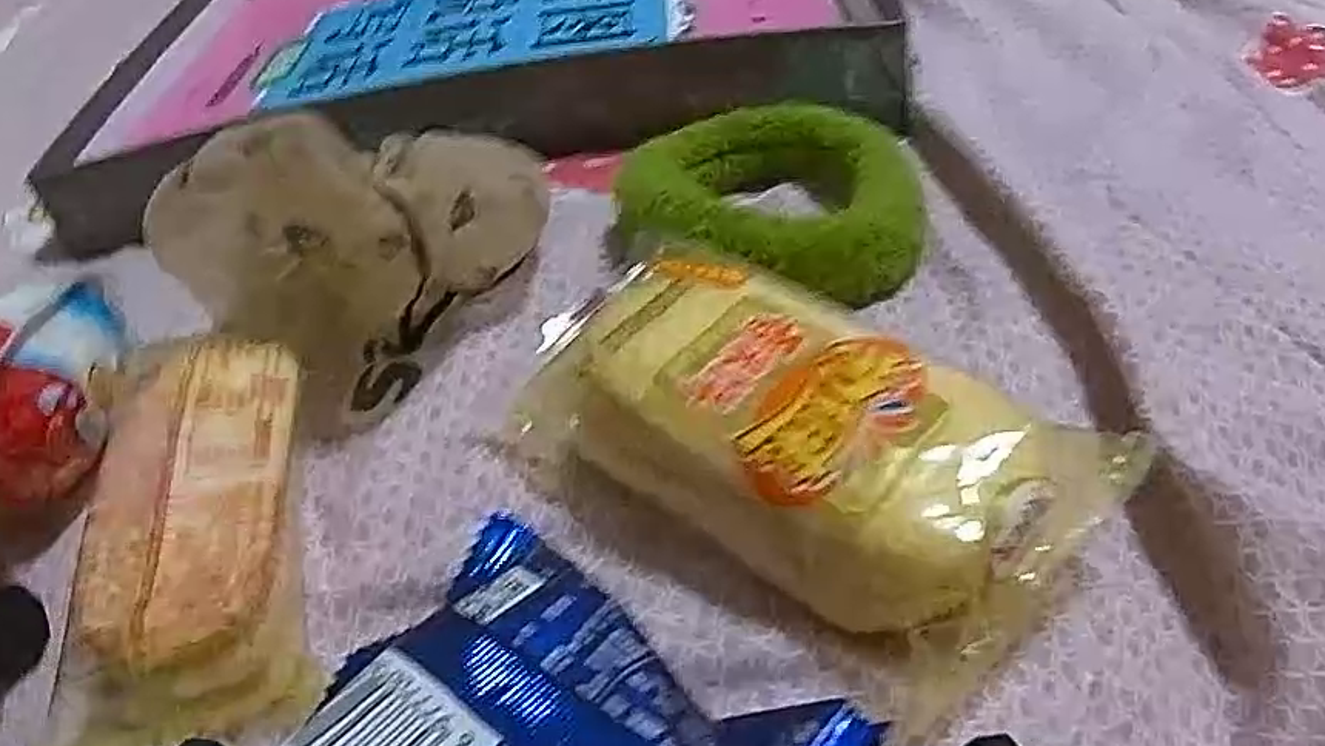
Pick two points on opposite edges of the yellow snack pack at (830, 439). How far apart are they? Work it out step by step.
Actual size ≈ 4.3 cm
Endpoints: (769, 579), (878, 331)
Size in the image = sqrt((878 - 769)^2 + (579 - 331)^2) = 271 px
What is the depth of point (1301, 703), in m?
0.115
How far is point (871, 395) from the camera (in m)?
0.137
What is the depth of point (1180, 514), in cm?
14.1
